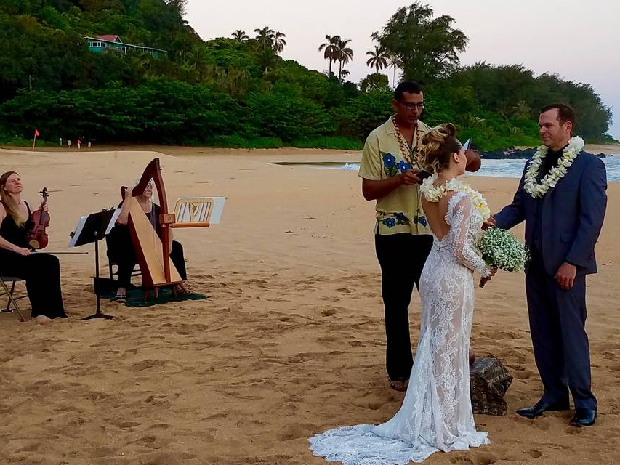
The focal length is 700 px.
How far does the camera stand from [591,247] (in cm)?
391

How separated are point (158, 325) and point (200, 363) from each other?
1360mm

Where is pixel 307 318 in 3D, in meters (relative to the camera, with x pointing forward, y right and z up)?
(6.88, -0.02, -0.85)

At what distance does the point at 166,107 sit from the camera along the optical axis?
165 feet

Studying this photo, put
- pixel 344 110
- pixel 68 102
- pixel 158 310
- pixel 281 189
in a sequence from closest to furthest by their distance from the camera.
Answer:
pixel 158 310 < pixel 281 189 < pixel 68 102 < pixel 344 110

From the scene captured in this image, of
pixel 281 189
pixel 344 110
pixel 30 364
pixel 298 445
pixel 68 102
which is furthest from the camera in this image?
pixel 344 110

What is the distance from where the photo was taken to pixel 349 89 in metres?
73.6

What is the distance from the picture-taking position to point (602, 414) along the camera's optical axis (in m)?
4.22

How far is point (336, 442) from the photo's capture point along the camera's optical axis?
12.7ft

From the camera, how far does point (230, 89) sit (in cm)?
5973

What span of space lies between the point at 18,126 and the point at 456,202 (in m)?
45.7

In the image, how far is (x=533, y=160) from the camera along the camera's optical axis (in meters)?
4.30

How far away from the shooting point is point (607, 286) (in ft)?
26.9

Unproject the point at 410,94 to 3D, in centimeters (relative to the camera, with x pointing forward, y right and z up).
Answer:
(439, 63, 87)

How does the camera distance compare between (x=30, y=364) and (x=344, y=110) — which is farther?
(x=344, y=110)

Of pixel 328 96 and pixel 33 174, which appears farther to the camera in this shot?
pixel 328 96

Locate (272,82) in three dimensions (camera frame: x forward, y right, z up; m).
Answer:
(68.66, -3.70, 14.71)

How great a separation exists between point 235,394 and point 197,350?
1179mm

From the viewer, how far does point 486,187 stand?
20263 mm

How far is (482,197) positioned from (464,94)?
250 feet

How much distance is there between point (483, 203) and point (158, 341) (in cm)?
347

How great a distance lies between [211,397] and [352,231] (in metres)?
8.27

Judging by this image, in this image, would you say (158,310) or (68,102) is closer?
(158,310)
